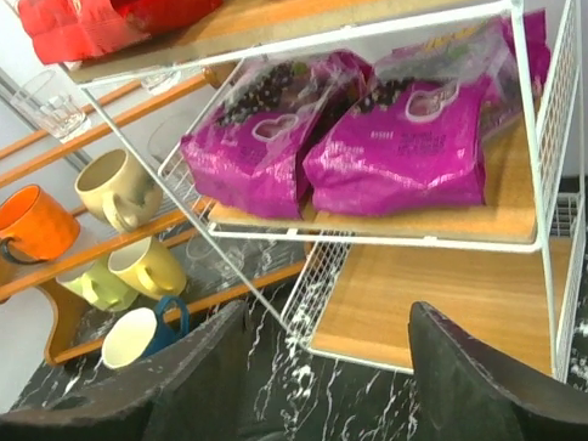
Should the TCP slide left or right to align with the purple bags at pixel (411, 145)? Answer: right
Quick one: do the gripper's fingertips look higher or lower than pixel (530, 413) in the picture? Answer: higher
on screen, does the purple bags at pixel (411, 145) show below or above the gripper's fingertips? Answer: above
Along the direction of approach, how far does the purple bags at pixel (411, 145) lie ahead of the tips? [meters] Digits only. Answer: 0.159
